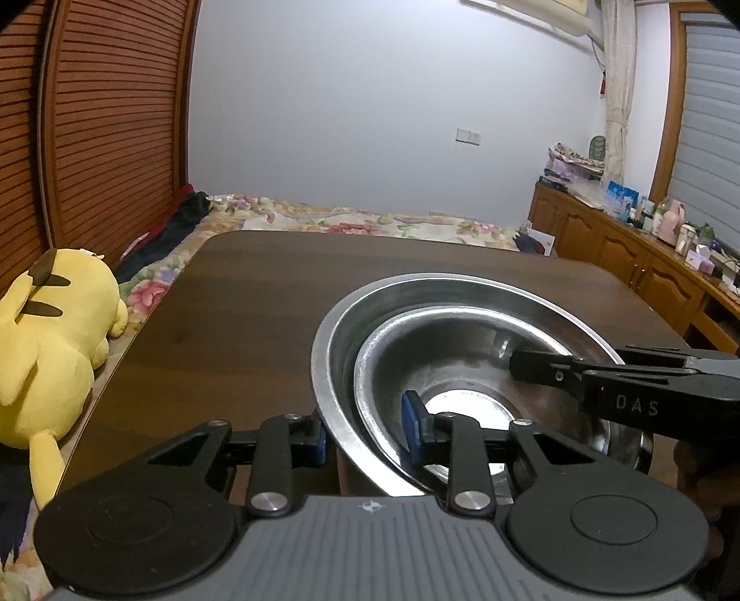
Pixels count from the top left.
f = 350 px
Which has the larger depth value, point column 469, row 300 or point column 463, row 165? Answer: point column 463, row 165
Does the camera see point column 456, row 91 from a shorter distance than point column 94, row 412? Answer: no
What's the camera's distance to point column 217, row 130? Answer: 1.80 meters
